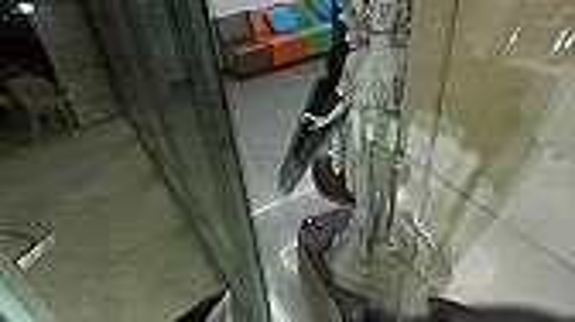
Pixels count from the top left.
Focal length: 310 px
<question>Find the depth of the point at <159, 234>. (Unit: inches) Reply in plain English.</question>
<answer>The camera is separated from the point at <159, 234> by 84.7 in.</answer>
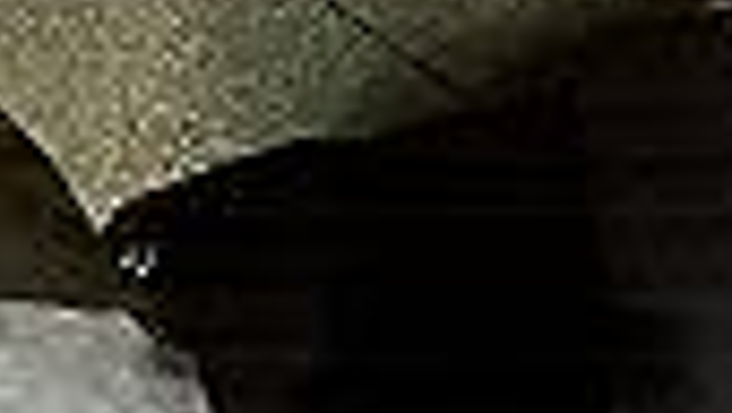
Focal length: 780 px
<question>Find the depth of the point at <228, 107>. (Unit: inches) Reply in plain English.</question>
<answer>The camera is separated from the point at <228, 107> by 40.1 in.</answer>
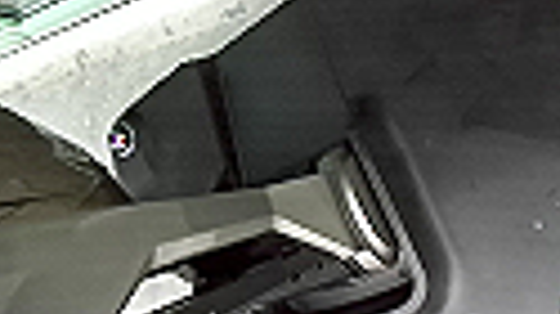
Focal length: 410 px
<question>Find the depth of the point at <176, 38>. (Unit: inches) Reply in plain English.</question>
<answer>The camera is separated from the point at <176, 38> by 38.7 in.</answer>
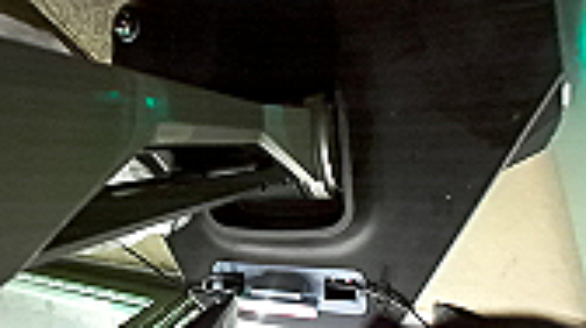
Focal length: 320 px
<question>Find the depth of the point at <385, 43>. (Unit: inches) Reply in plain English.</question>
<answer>The camera is separated from the point at <385, 43> by 15.4 in.</answer>
